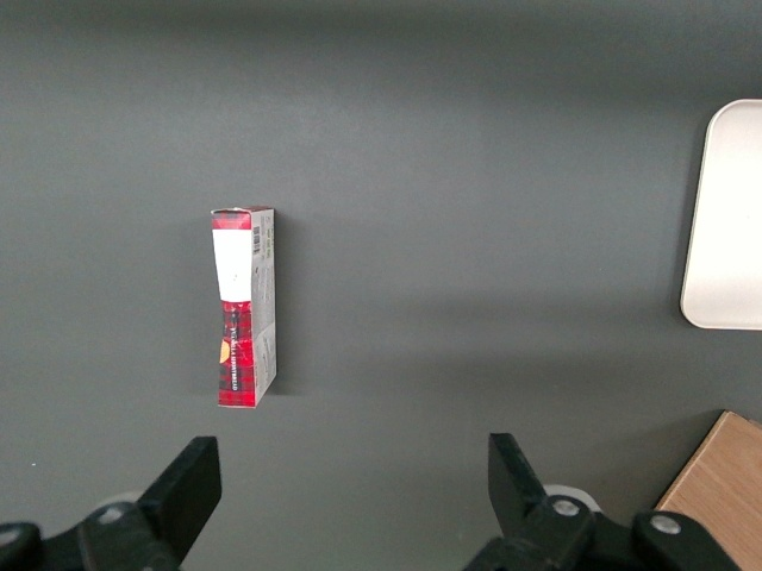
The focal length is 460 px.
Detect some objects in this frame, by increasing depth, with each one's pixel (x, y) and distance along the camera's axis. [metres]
red and white box: [243, 238], 0.426 m
brown wooden block: [720, 487], 0.531 m
white tray: [723, 282], 0.537 m

